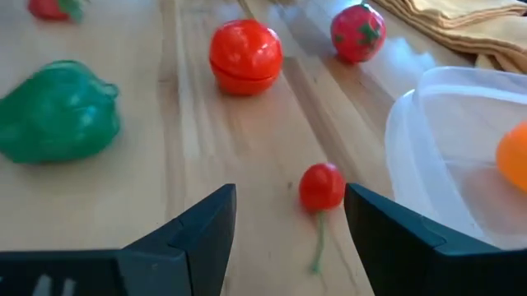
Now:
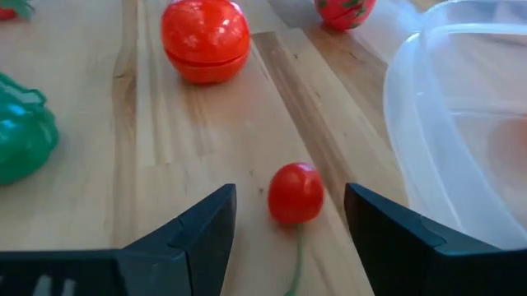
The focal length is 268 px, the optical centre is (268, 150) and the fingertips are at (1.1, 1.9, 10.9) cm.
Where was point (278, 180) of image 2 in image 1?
[309, 175]
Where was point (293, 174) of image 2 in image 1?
[321, 171]
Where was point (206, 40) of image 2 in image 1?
[246, 59]
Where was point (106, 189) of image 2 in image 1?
[160, 173]
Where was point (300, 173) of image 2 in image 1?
[327, 170]
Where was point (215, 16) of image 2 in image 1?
[256, 40]
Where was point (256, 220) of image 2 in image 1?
[285, 207]
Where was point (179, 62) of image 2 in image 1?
[222, 73]
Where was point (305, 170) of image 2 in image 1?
[331, 169]
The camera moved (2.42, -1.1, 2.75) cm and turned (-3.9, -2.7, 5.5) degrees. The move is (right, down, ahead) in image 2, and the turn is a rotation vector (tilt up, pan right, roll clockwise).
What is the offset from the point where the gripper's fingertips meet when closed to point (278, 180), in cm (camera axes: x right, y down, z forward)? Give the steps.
Match in image 1: (309, 175)
Lens distortion: small
Corrected for the turn = (309, 175) rotated by (3.9, 2.7, -5.5) degrees = (323, 152)
Shift in x = 323 - 278 = 45 px
Pixels from centre = 323 - 268 = 55 px
Depth = (focal length · move right - pixels from centre · move ahead) / shift = (268 · 2.42 - 55 · 2.75) / 45 = (648.56 - 151.25) / 45 = 497.31 / 45 = 11.1 cm
Right of the camera = (x - centre x) · depth / focal length = (278 - 268) · 11.1 / 268 = 0.4 cm
Down from the camera = (y - centre y) · depth / focal length = (180 - 150) · 11.1 / 268 = 1.2 cm
From the fingertips = (right, down, depth) - fingertips = (0.4, 1.2, 11.1) - (1.1, 1.9, 10.9) = (-0.7, -0.7, 0.2) cm
Between the fingers? yes
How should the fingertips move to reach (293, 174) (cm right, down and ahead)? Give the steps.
Match in image 1: (321, 171)
Lens distortion: small
Corrected for the turn = (321, 171) rotated by (3.9, 2.7, -5.5) degrees = (335, 147)
Shift in x = 335 - 293 = 42 px
Pixels from centre = 335 - 268 = 67 px
Depth = (focal length · move right - pixels from centre · move ahead) / shift = (268 · 2.42 - 67 · 2.75) / 42 = (648.56 - 184.25) / 42 = 464.31 / 42 = 11.1 cm
Right of the camera = (x - centre x) · depth / focal length = (293 - 268) · 11.1 / 268 = 1.0 cm
Down from the camera = (y - centre y) · depth / focal length = (174 - 150) · 11.1 / 268 = 1.0 cm
From the fingertips = (right, down, depth) - fingertips = (1.0, 1.0, 11.1) - (1.1, 1.9, 10.9) = (-0.1, -0.9, 0.2) cm
Between the fingers? yes
